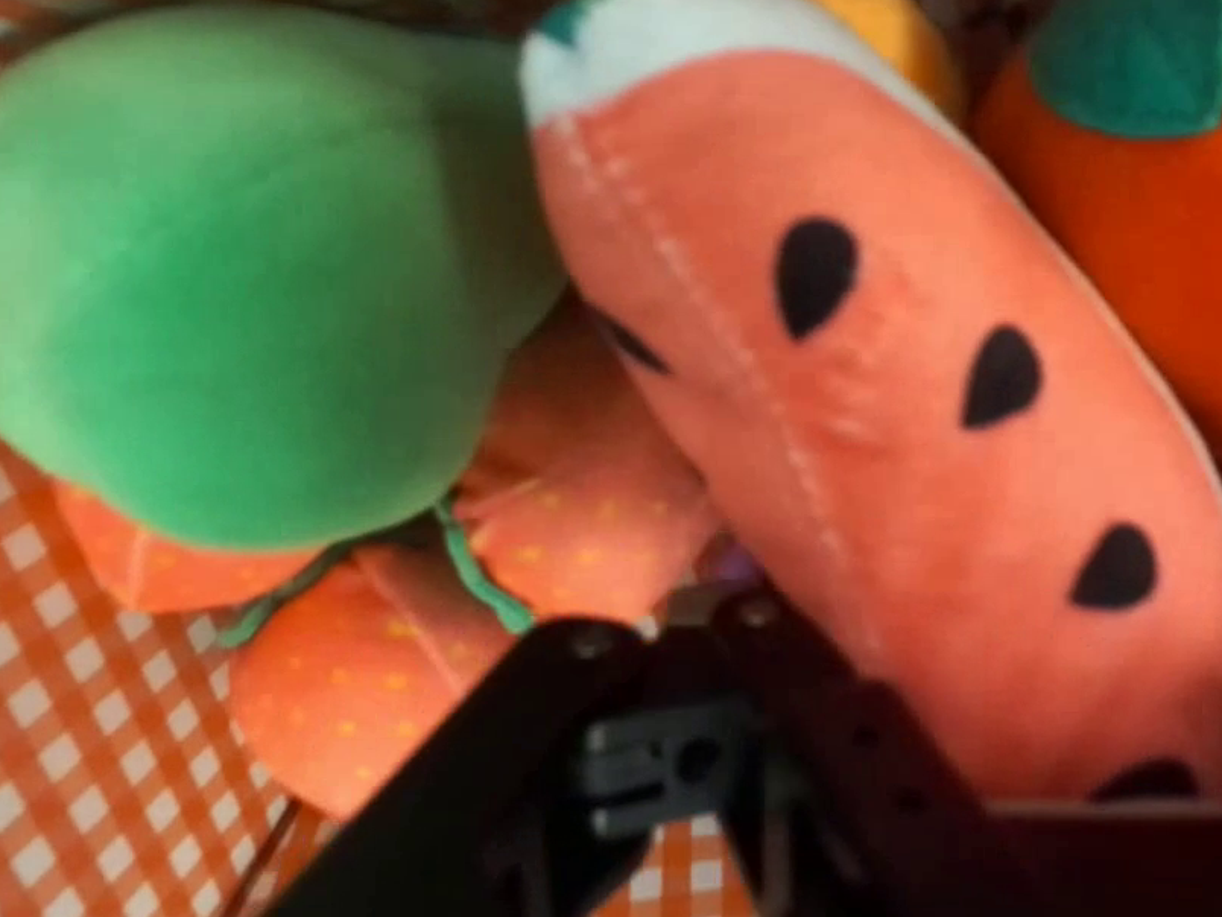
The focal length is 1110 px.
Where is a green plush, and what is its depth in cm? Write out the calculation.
Pixel: (254, 272)
Endpoints: (195, 6), (312, 552)
Apparent span = √((312 - 195)² + (552 - 6)²) = 558 px
True span ≈ 5.7 cm
Depth = focal length · true span / apparent span = 1110 · 5.7 / 558 = 11.3 cm
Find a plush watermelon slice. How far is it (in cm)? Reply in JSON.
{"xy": [864, 364], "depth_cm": 10.5}
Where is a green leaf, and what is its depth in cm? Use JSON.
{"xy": [1158, 35], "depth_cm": 11.1}
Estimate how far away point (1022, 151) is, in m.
0.126
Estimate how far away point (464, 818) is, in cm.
9.3
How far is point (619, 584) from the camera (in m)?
0.166
